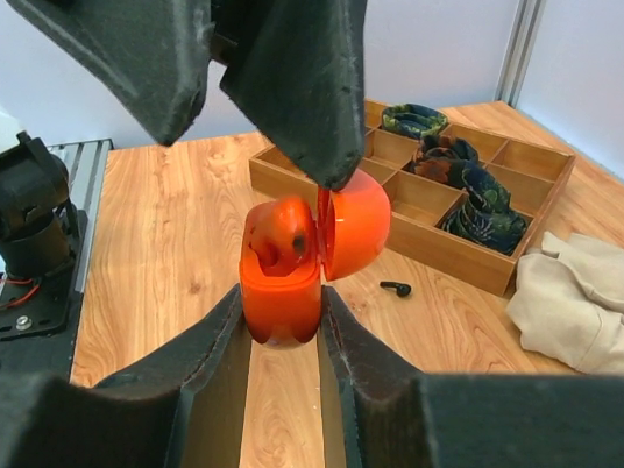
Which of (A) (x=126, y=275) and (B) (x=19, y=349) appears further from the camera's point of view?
(A) (x=126, y=275)

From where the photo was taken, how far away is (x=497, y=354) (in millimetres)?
413

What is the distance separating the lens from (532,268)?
416mm

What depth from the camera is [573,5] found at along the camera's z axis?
0.705 metres

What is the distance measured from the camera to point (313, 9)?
0.122m

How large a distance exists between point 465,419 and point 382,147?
0.651 m

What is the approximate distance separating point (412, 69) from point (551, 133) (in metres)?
0.266

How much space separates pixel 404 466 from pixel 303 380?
367 mm

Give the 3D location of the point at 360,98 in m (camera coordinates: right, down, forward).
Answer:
(0.012, -0.033, 0.111)

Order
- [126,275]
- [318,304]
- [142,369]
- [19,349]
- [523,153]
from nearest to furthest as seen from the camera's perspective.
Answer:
[142,369]
[318,304]
[19,349]
[126,275]
[523,153]

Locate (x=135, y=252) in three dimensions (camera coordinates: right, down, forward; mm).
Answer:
(-206, 21, 525)

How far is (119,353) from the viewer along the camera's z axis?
1.358 feet

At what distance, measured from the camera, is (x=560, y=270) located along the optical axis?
0.416 m

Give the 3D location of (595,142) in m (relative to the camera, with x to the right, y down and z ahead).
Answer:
(0.442, -0.142, 0.707)

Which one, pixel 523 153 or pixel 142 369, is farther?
pixel 523 153

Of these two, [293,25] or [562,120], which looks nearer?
[293,25]

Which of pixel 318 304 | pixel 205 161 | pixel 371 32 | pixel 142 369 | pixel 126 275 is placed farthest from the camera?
pixel 371 32

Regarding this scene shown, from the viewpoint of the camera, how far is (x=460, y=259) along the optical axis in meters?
0.473

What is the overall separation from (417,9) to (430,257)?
1.533 feet

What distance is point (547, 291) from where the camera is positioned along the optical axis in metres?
0.400

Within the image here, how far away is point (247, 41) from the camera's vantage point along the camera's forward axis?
145 mm

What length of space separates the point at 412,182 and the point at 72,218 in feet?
1.354

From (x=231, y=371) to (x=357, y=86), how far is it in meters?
0.073
